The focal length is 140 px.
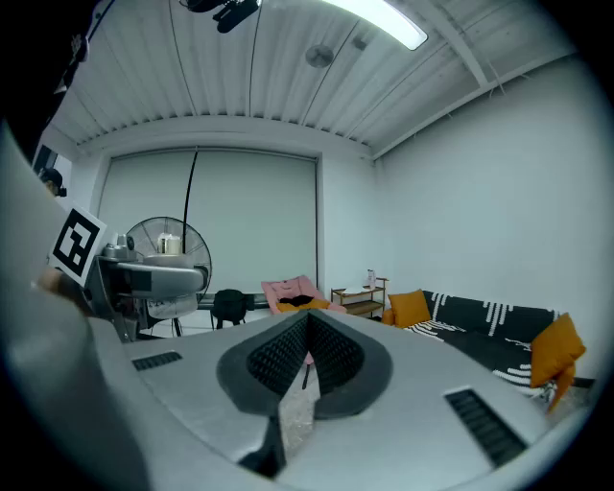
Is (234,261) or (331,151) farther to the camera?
(331,151)

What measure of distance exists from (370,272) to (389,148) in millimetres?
1980

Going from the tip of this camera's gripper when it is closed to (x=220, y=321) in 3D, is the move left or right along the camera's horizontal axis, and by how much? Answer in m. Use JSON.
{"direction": "left", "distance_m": 1.029}

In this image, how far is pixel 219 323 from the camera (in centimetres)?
138.1

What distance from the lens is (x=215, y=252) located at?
166.3 centimetres

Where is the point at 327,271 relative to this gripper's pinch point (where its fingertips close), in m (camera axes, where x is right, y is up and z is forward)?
(0.249, -0.388, 1.781)

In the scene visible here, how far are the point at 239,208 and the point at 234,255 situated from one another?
623 millimetres

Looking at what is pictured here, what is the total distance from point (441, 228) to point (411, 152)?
1203 millimetres

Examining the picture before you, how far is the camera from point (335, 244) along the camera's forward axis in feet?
6.426

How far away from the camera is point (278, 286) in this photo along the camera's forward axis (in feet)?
5.216

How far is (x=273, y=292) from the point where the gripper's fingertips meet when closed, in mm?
1517

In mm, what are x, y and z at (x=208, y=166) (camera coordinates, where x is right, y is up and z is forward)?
(-1422, 1022, 1678)

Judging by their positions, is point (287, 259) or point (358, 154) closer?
point (287, 259)

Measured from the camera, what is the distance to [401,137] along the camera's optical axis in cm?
165.6

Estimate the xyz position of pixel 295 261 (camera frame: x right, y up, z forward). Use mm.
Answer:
(-201, -314, 1992)

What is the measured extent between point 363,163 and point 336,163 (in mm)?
587

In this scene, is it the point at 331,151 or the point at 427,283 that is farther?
the point at 331,151

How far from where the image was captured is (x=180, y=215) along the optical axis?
1.539 meters

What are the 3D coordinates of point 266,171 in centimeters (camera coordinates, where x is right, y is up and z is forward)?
(-62.7, 98.2, 194.7)

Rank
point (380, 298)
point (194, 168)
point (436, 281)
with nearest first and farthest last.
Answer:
point (436, 281) → point (194, 168) → point (380, 298)

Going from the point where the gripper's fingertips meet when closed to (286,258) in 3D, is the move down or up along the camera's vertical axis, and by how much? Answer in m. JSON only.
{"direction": "down", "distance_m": 0.217}

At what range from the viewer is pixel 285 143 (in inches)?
71.25

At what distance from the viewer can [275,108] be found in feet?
5.016

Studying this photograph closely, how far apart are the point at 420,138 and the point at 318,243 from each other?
2169mm

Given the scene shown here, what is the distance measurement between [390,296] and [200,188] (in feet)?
8.922

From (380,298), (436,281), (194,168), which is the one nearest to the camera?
(436,281)

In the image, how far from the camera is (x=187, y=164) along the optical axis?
1.573 meters
